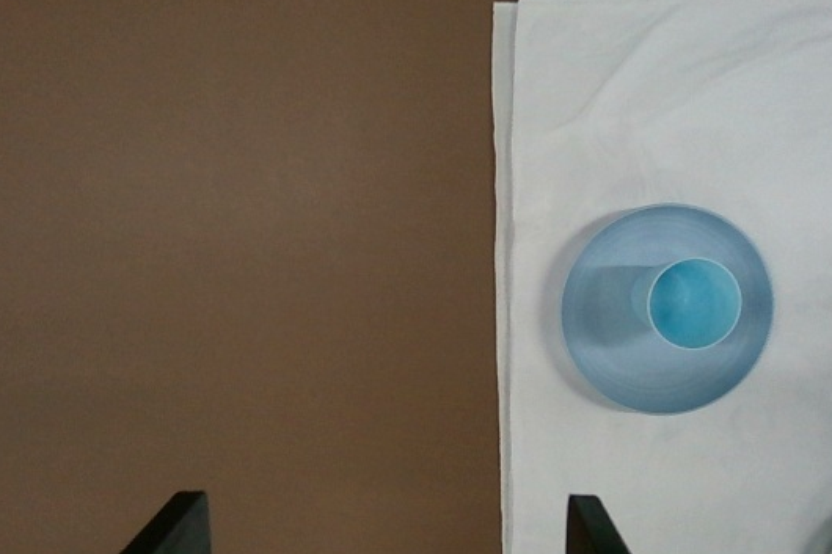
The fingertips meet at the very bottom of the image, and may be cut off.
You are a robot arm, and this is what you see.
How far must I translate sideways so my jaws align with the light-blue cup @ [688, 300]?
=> Right by 239 mm
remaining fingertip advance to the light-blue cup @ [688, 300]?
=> 370 mm
